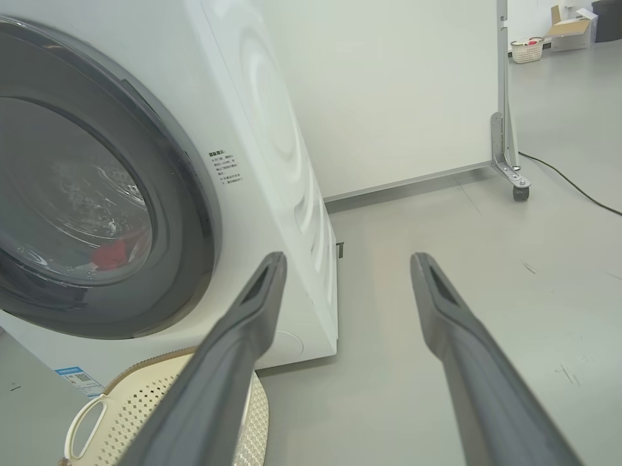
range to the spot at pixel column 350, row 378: 22.9 inches
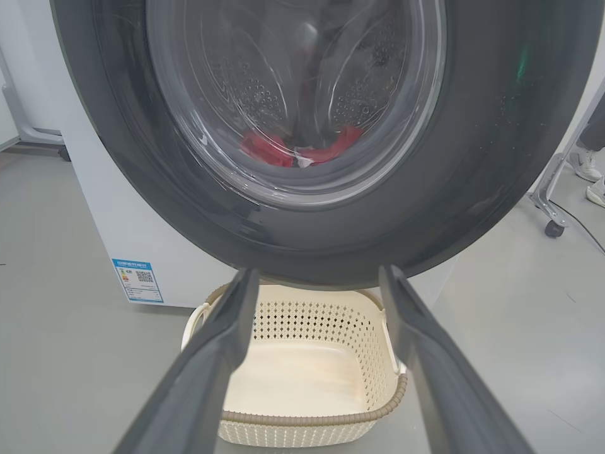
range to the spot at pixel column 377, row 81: 14.4 inches
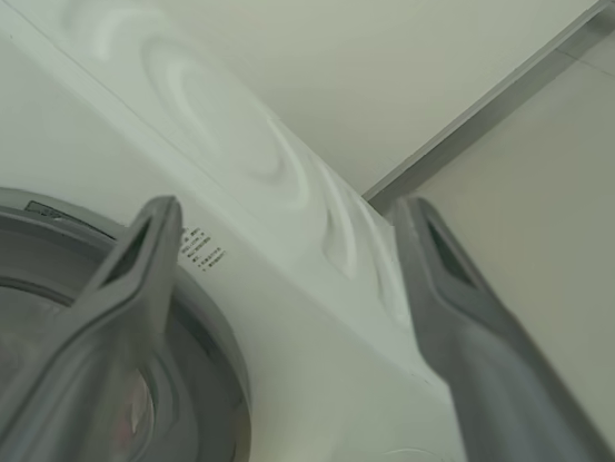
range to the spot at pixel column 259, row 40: 38.5 inches
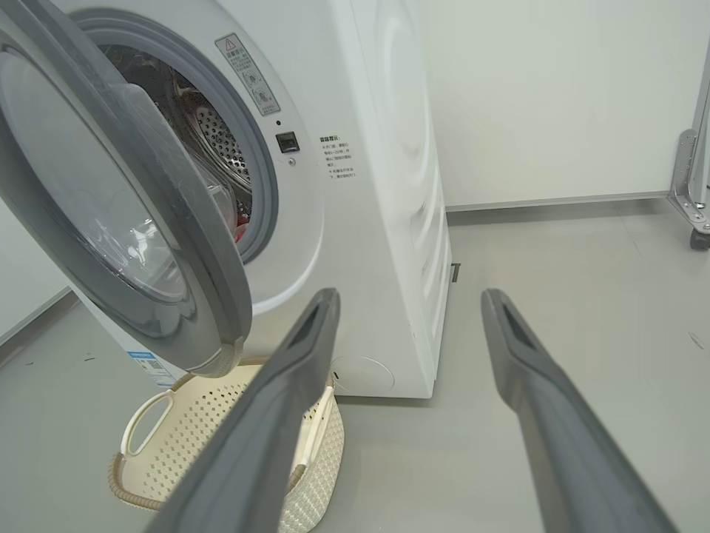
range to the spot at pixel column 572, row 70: 30.5 inches
